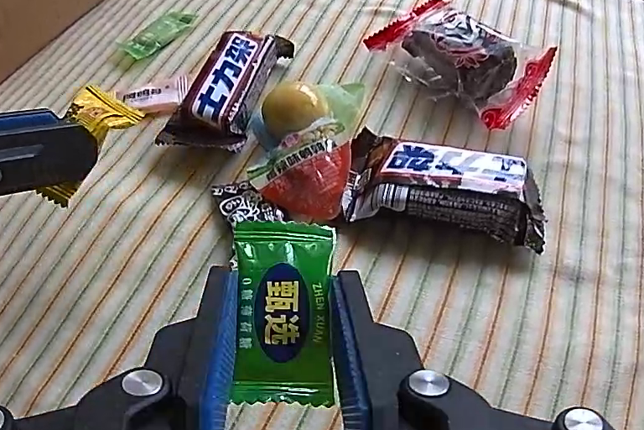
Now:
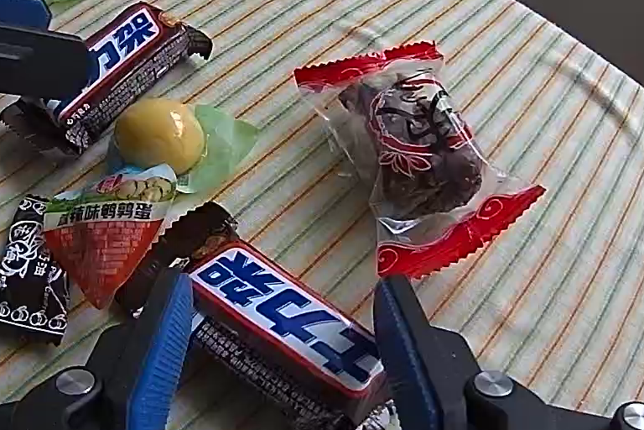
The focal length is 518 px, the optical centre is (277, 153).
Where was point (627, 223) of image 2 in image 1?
[612, 62]
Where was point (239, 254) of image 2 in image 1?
[404, 146]
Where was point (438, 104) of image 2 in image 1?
[470, 23]
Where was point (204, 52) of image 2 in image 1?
[287, 54]
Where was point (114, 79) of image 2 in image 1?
[245, 82]
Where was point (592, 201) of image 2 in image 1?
[582, 59]
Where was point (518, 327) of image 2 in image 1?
[580, 140]
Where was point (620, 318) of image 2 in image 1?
[637, 116]
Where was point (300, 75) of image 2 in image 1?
[368, 42]
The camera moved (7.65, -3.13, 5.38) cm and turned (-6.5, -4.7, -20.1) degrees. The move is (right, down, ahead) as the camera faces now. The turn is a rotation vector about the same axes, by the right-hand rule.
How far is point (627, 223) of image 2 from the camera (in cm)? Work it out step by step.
In image 1: (612, 62)
Lens distortion: too large to triangulate
Estimated depth ≈ 16.2 cm
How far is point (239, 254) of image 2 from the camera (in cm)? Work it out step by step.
In image 1: (404, 146)
Lens distortion: small
Without the rotation = (404, 146) rotated by (6.5, 4.7, 20.1) degrees = (455, 140)
Shift in x = 455 − 239 = 216 px
Pixels from centre = 455 − 277 = 178 px
Depth = (focal length × move right − pixels from centre × move ahead) ÷ shift = (518 × 7.65 − 178 × 5.38) ÷ 216 = (3962.7 − 957.64) ÷ 216 = 3005.06 ÷ 216 = 13.9 cm
